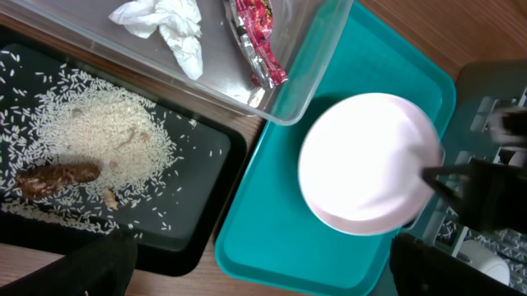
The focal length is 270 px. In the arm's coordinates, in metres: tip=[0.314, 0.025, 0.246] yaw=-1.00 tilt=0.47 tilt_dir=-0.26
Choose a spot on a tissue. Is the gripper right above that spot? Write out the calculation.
Tissue: at (143, 15)
Where the gripper would land: (191, 148)
Offset right in the image: about -0.045 m
Offset up in the image: about 0.136 m
Image right, in the arm's axes = (cos(yaw), sin(yaw)) = (cos(-1.00), sin(-1.00)) = (0.540, -0.841)
Image up, in the arm's axes = (-sin(yaw), cos(yaw)) = (0.841, 0.540)
Move = offset right * image right + offset up * image up = -0.045 * (0.540, -0.841) + 0.136 * (0.841, 0.540) = (0.090, 0.111) m
Target = tip + move = (0.314, 0.025) + (0.090, 0.111) = (0.404, 0.136) m
Length of the move = sqrt(0.090^2 + 0.111^2) = 0.143 m
Lined up (within 0.02 m)? 0.143 >= 0.02, so no
